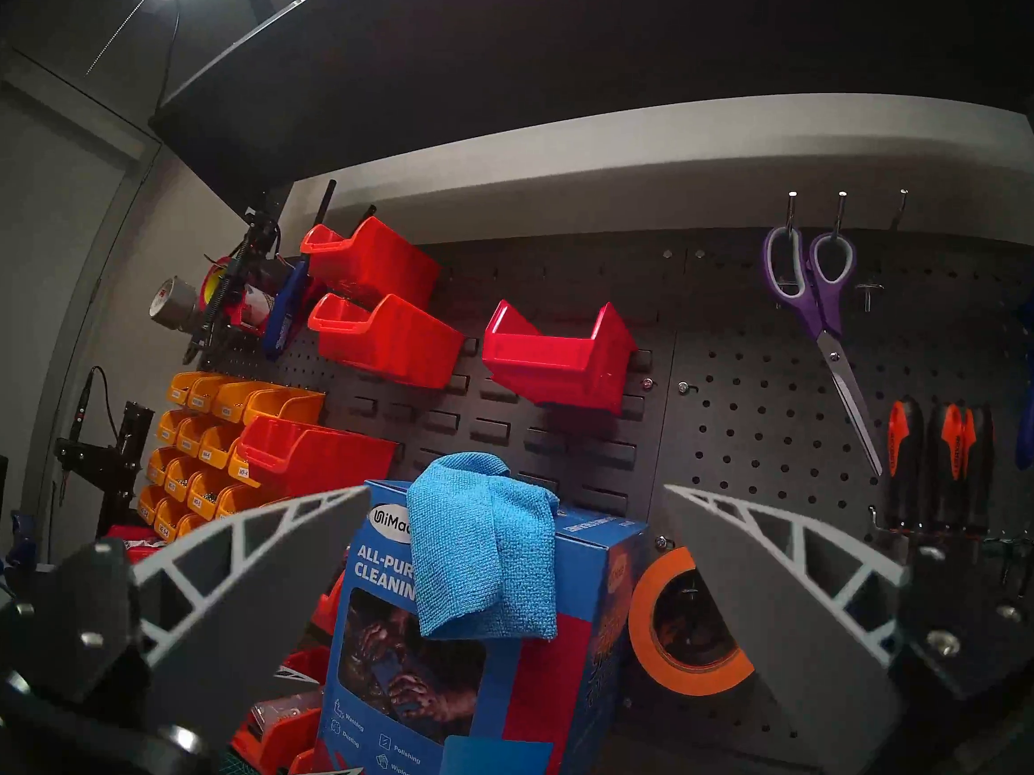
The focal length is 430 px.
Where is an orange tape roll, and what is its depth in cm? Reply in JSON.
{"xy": [685, 647], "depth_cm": 33.2}
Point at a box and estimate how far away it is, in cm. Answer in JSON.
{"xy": [463, 730], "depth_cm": 23.5}
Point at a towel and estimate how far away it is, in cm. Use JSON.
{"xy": [479, 525], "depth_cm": 25.3}
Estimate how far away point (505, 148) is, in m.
0.807
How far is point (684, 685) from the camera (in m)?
0.302
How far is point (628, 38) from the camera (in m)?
0.437
